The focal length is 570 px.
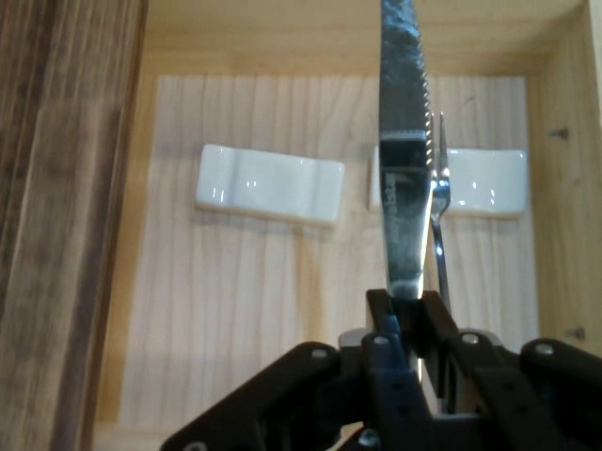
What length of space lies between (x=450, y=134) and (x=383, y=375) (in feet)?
1.10

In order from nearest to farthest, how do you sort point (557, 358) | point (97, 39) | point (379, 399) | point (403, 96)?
point (379, 399) < point (557, 358) < point (403, 96) < point (97, 39)

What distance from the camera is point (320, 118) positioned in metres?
0.43

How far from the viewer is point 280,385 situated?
0.397 feet

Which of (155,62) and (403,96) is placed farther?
(155,62)

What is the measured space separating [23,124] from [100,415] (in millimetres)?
168

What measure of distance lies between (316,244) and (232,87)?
143 mm

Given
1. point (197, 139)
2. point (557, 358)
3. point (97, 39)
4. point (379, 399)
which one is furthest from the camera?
point (197, 139)

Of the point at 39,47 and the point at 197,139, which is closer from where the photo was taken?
the point at 39,47

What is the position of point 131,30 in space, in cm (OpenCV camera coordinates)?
(-10.1, -11.5, 33.9)

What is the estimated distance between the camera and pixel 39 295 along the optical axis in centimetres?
29.7

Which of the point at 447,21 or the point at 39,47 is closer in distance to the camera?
the point at 39,47

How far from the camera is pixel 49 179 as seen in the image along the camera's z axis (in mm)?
316

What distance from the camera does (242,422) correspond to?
0.354 feet

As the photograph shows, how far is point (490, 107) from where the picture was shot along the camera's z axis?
16.76 inches

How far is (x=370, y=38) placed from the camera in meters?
0.40

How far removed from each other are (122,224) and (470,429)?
36.8 centimetres

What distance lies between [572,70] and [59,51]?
0.32 metres

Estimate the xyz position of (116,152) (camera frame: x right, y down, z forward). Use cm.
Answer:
(-10.4, -4.1, 32.0)

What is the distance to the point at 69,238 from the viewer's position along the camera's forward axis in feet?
1.00

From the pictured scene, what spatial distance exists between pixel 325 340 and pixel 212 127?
18.4 cm

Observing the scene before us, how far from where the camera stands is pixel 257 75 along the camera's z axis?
44.8 cm

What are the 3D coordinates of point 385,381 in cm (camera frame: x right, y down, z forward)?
(1.7, 3.1, 11.3)
